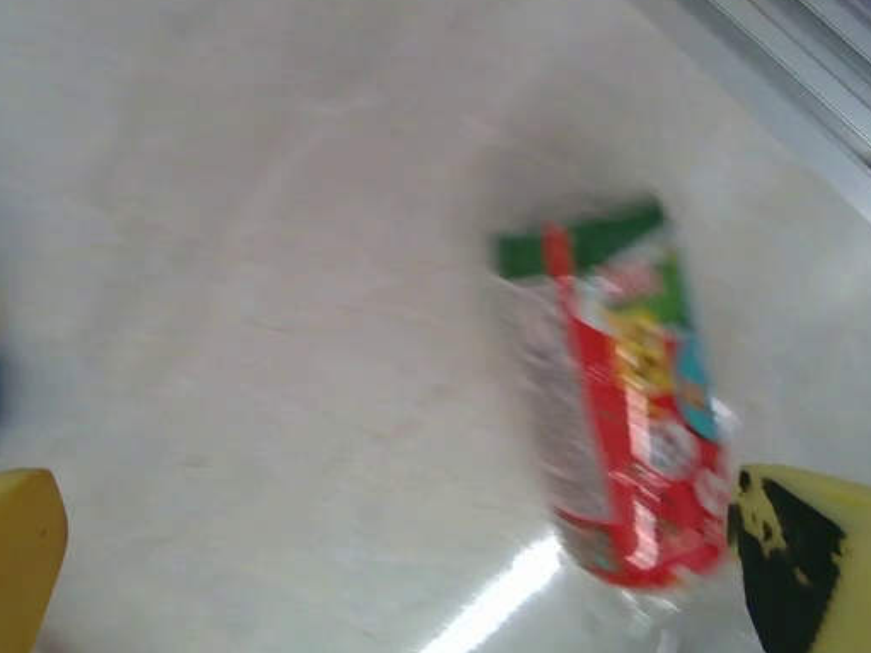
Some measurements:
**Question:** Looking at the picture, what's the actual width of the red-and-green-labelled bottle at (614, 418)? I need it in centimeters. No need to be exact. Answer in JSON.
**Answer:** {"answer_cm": 6}

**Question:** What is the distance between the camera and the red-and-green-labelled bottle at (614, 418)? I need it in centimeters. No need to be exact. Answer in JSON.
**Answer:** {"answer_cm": 20}

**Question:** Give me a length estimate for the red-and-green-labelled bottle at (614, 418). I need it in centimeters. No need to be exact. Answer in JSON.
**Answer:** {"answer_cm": 12}

